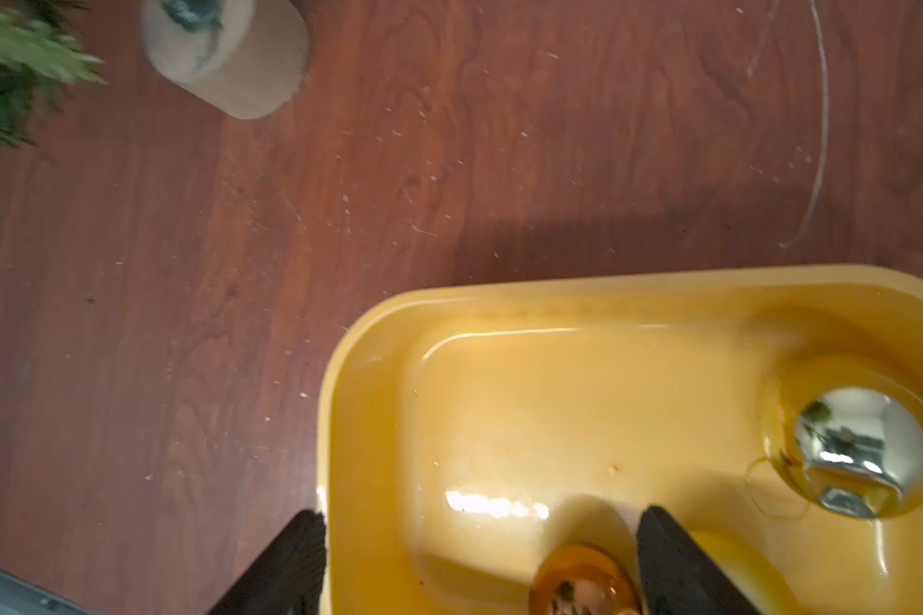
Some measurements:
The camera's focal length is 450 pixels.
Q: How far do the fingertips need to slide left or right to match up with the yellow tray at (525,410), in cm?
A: 1.9 cm to the right.
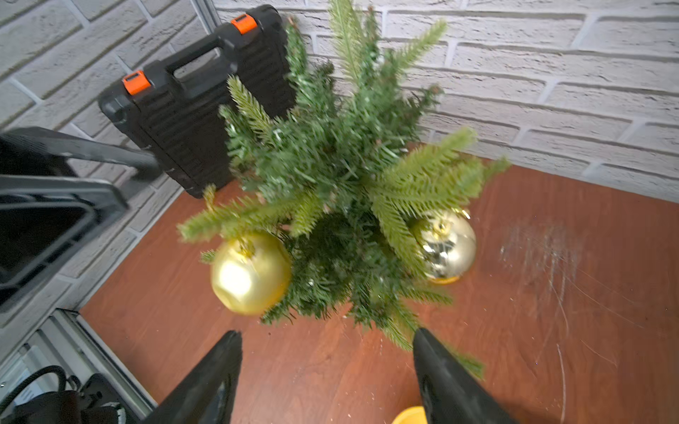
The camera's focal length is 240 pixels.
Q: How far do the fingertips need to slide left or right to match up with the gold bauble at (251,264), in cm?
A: 5.1 cm to the left.
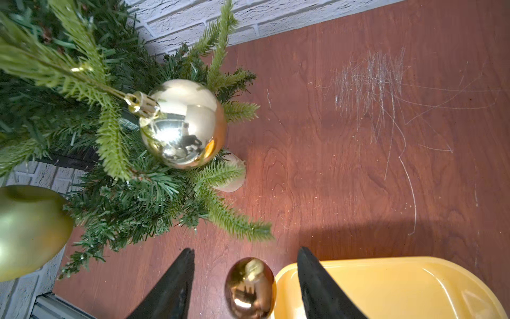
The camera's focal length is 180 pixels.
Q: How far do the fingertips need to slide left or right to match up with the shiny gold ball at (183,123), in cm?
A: 3.8 cm to the left.
